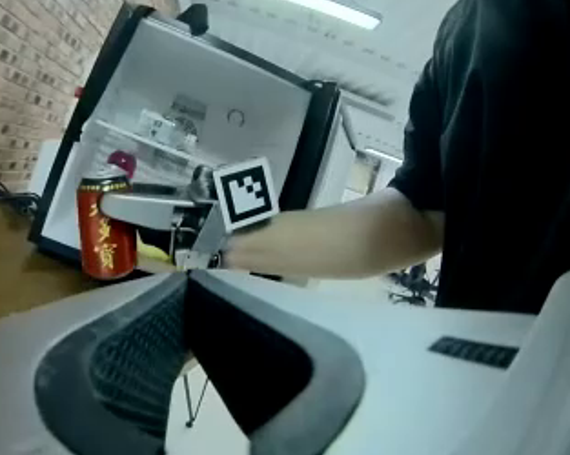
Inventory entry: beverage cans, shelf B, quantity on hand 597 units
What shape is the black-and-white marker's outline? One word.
Square
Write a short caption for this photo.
A person uses a hand-held gripper to hold a red drink can in front of an open box-like compartment.
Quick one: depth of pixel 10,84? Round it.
0.62 m
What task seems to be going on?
Someone seems to be moving a drink can into or out of an open compartment with a gripper.
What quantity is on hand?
597 units
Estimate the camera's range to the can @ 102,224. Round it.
0.25 m
